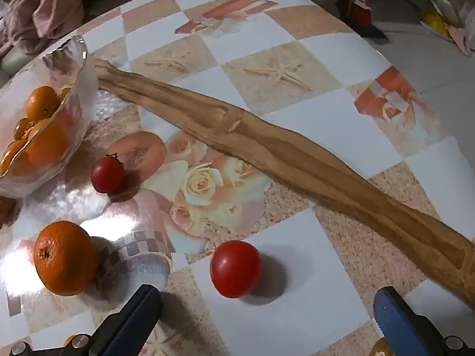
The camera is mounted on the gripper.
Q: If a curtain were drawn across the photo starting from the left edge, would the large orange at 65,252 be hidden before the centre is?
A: yes
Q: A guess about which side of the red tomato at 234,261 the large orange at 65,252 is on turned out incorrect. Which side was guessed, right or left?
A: right
